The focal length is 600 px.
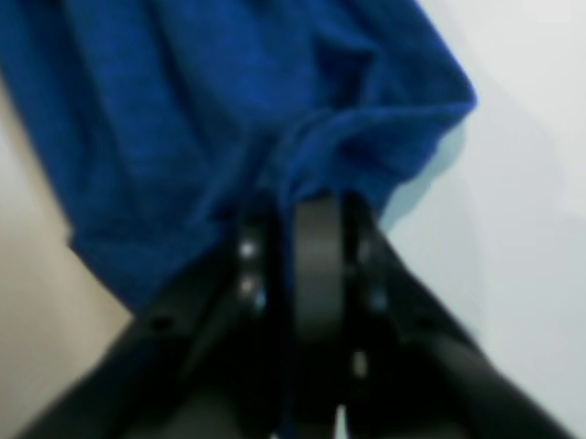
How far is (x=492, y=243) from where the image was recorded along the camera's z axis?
0.155 meters

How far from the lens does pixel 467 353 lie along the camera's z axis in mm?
77

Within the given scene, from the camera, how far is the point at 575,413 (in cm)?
15.0

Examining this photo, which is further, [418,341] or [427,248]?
[427,248]

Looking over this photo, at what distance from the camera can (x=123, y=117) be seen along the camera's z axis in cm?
16.9

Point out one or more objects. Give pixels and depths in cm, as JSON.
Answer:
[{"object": "t-shirt", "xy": [202, 57], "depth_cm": 15.7}]

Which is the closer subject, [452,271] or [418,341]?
[418,341]

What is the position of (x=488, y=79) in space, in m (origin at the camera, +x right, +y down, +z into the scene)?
(0.048, -0.034, 0.150)

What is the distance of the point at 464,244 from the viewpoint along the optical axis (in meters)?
0.158

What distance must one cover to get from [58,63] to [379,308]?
0.144 metres

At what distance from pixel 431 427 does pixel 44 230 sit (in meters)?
0.173

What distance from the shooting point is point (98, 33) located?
170 millimetres

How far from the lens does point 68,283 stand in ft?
0.688

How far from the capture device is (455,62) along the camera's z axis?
149 millimetres

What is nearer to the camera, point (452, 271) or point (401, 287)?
point (401, 287)

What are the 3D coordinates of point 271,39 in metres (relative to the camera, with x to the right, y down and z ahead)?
(-0.005, -0.046, 0.158)

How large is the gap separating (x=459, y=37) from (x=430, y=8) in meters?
0.010
